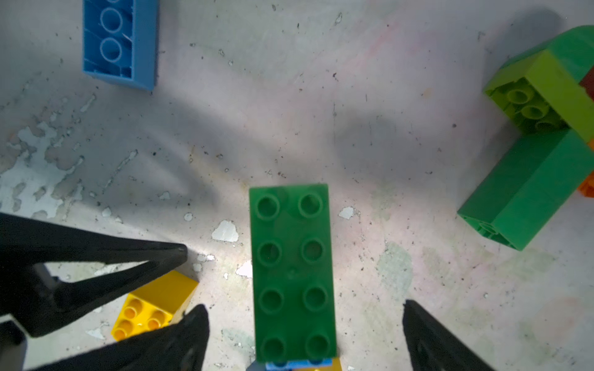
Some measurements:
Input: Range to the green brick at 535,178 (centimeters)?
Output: 14.2 cm.
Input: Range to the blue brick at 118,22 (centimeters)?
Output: 13.9 cm.
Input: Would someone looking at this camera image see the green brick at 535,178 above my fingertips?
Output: Yes.
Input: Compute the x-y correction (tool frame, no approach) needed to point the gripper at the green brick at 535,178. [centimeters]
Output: Right 15.9 cm / up 3.2 cm.
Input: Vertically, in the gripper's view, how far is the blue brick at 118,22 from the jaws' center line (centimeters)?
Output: Up 12.0 cm.
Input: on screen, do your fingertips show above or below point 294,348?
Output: Above.
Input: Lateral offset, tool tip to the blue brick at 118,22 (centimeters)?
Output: Left 12.2 cm.
